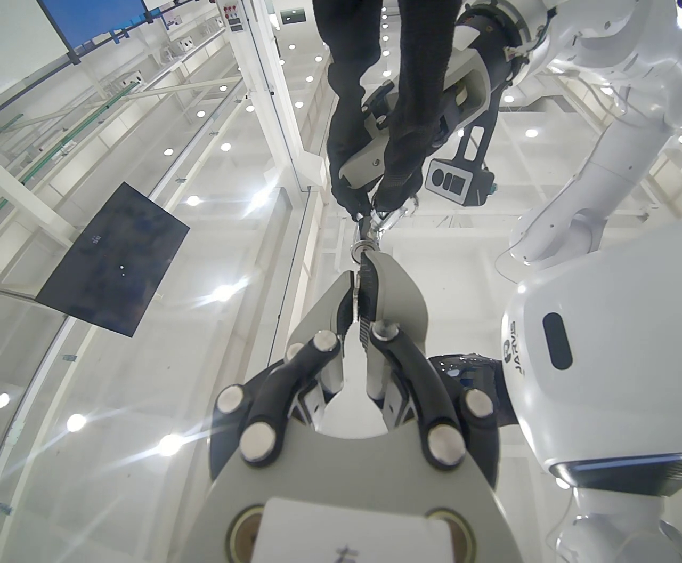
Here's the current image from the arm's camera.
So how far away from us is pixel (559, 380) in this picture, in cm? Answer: Somewhere near 28.2cm.
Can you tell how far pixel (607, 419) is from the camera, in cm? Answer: The camera is 23.5cm from pixel (607, 419).
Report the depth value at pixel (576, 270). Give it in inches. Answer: It's roughly 12.4in from the lens.
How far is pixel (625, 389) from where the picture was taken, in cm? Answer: The camera is 22.9cm from pixel (625, 389).
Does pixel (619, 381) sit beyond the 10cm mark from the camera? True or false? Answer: true
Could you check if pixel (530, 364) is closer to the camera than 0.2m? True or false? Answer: false
